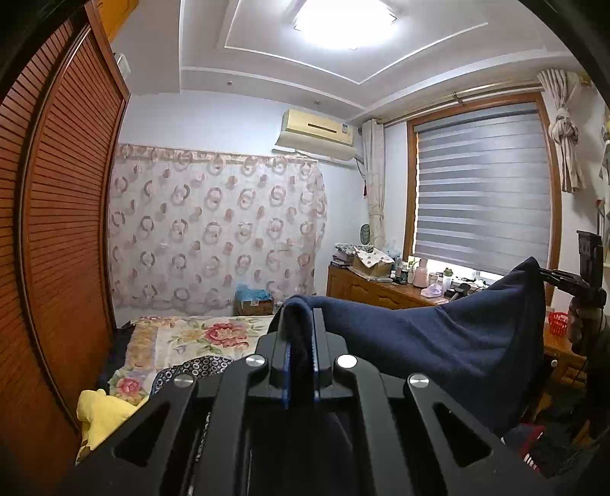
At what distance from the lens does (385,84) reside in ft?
5.495

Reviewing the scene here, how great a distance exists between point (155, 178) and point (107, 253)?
3.480ft

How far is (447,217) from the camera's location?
1795mm

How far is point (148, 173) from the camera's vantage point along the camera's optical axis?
1.690m

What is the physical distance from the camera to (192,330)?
127.7cm

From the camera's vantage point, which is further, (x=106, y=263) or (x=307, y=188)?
(x=307, y=188)

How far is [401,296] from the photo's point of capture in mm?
1709

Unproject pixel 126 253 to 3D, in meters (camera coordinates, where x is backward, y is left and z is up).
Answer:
(-1.692, 1.611, 0.007)

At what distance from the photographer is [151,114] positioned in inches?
63.20

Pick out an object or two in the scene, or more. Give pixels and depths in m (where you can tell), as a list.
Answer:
- yellow garment [103, 416]
- navy blue garment [438, 343]
- floral cover [198, 336]: 1.242 m
- window blind [480, 191]

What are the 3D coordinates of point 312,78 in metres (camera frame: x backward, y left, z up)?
(-1.710, -0.081, 1.609)

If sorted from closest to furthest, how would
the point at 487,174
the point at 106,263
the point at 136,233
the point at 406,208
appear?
the point at 106,263, the point at 487,174, the point at 136,233, the point at 406,208

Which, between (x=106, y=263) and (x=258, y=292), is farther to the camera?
(x=258, y=292)

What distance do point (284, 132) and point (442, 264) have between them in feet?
6.161

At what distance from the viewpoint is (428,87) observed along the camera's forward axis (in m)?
1.452

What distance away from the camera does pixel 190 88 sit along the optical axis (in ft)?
5.572

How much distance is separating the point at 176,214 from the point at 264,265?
989 mm

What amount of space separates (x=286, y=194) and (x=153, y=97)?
5.815ft
